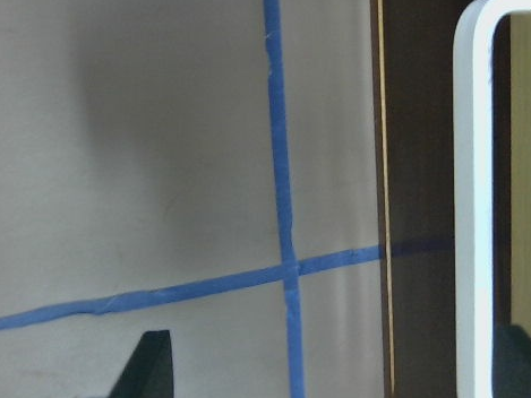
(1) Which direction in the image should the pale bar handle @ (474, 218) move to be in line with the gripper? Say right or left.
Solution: left
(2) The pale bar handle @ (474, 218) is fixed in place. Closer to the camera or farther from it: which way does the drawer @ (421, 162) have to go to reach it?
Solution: closer
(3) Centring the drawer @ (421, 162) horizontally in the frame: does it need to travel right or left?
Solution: left
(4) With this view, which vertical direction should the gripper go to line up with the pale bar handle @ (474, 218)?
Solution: up
